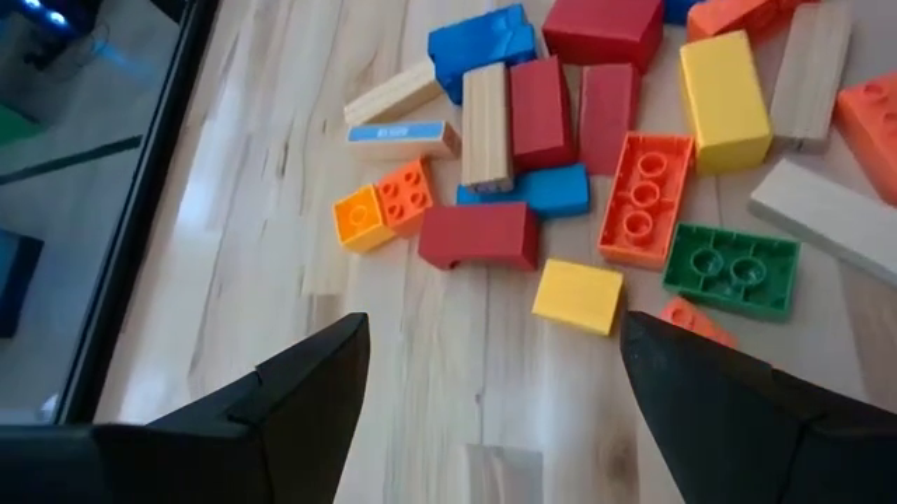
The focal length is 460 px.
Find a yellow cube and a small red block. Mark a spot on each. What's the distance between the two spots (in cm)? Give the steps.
Yellow cube: at (726, 112), depth ≈ 21.0 cm
Small red block: at (543, 142), depth ≈ 24.3 cm
Offset across the image ≈ 8.0 cm
Depth offset = 24.3 − 21.0 = 3.3 cm
Straight-line distance = √(offset across the image² + depth offset²) = √(8.0² + 3.3²) = 8.7 cm
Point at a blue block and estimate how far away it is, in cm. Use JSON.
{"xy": [552, 189], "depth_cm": 24.8}
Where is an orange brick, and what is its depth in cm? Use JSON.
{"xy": [866, 102], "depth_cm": 19.7}
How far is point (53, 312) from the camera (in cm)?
192.0
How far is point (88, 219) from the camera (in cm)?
205.8
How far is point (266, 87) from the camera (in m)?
0.41
